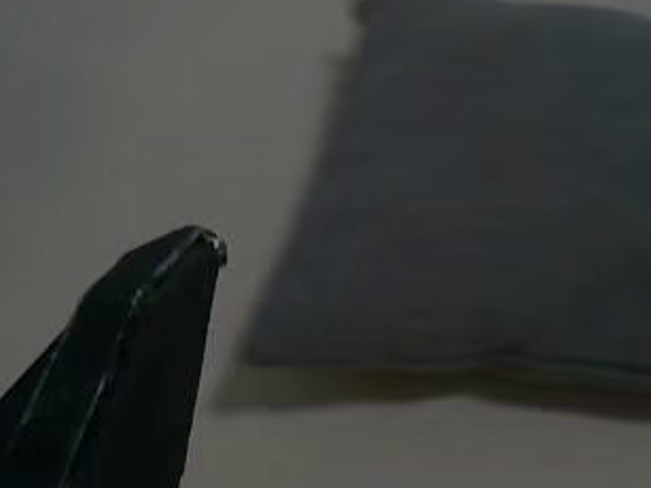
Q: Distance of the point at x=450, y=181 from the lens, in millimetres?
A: The point at x=450, y=181 sits about 403 mm away.
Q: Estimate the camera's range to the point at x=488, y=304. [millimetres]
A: 369 mm or so.
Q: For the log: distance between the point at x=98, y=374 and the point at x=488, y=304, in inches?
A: It's about 11.9 in.
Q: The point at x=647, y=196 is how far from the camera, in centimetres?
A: 38.3 cm.
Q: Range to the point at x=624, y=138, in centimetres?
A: Roughly 40.8 cm.
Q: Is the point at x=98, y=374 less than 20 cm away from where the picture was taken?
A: Yes
